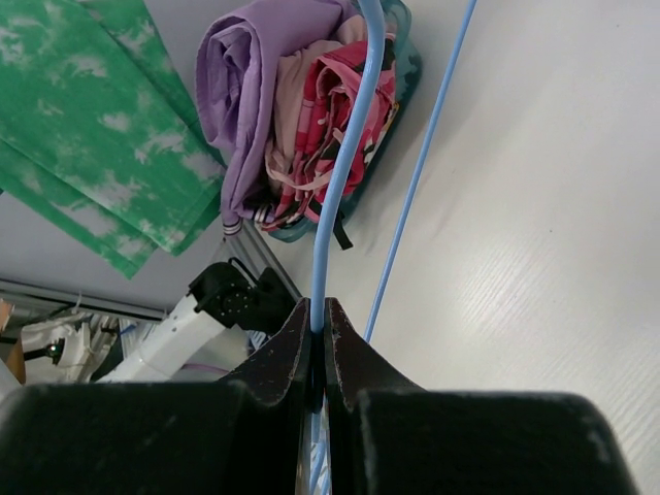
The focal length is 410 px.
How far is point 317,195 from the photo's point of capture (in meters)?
0.504

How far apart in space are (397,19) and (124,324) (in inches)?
46.60

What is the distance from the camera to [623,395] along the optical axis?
1.007 feet

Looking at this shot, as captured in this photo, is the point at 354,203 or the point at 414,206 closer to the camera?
the point at 414,206

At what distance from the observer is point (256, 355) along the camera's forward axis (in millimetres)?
93

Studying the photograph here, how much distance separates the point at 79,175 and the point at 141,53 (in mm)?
164

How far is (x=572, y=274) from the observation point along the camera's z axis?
0.356 meters

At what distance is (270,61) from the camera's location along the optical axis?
15.81 inches

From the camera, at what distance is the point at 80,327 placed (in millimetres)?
1571

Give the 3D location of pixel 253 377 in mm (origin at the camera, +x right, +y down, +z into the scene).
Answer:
(-15, 25, 78)

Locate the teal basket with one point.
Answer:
[384,114]

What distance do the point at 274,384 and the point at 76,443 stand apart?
0.153 ft

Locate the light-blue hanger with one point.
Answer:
(322, 248)

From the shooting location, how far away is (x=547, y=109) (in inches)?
16.37

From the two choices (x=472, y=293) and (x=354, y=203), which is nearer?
(x=472, y=293)

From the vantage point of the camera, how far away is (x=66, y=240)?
74.3 cm

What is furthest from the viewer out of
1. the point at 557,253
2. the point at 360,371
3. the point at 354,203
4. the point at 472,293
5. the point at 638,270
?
the point at 354,203

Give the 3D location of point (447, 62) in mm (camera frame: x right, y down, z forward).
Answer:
(157, -253, 538)

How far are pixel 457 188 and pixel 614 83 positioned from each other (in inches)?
6.87
